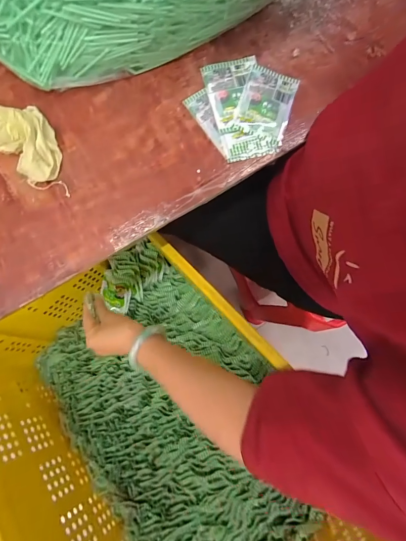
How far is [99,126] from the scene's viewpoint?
360 mm

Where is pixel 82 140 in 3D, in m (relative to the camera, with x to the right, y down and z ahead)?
(-0.157, -0.171, 0.358)

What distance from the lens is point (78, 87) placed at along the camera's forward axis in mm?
347

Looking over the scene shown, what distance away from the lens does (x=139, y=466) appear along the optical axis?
2.014 feet

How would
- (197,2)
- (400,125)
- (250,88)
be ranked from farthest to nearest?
(250,88) → (197,2) → (400,125)

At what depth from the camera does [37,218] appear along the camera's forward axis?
1.167ft

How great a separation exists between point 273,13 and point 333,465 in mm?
511

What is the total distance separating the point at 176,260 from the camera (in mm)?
465

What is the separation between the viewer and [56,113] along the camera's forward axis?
35.6cm

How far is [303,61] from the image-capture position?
1.257 ft

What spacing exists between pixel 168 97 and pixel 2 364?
560 millimetres

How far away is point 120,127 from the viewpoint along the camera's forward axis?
36.3 centimetres

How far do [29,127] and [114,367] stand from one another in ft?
1.611

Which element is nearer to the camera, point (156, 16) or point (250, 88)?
point (156, 16)

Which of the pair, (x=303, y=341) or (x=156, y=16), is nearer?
(x=156, y=16)

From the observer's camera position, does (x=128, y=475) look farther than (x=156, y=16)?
Yes

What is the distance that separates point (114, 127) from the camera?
1.189ft

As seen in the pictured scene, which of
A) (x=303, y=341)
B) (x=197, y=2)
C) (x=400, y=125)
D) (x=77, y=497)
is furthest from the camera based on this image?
(x=303, y=341)

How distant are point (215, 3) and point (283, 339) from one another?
3.231 feet

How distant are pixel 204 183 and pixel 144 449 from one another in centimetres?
49.5

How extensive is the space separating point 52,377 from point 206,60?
0.667m

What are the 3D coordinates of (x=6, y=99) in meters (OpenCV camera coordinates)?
(-0.265, -0.232, 0.351)

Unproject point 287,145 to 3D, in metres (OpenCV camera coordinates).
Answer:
(0.107, -0.167, 0.382)
